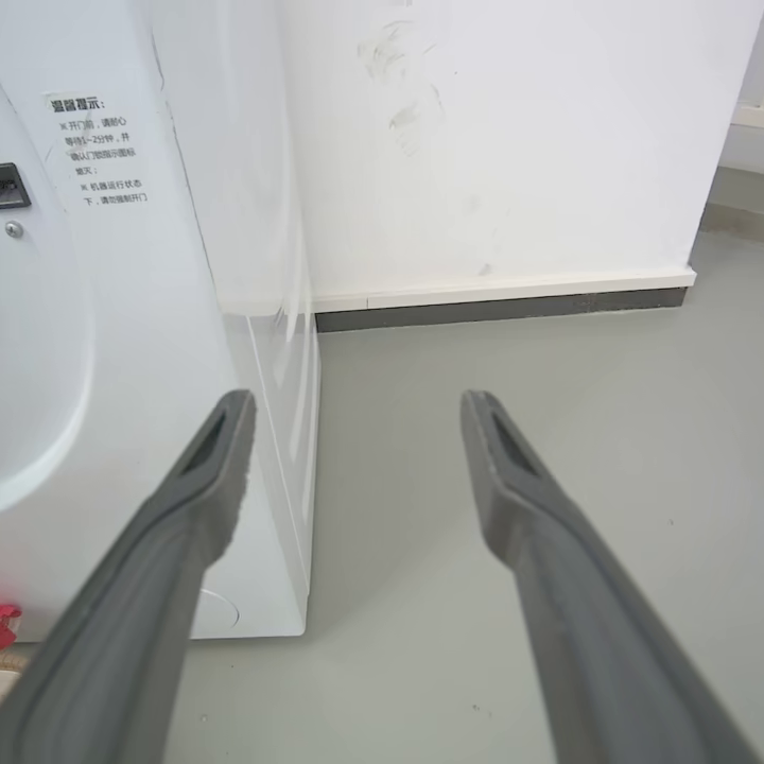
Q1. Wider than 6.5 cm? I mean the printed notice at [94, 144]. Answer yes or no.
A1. No.

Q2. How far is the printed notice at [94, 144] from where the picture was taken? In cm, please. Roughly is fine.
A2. 23

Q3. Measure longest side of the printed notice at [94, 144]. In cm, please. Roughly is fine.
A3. 5

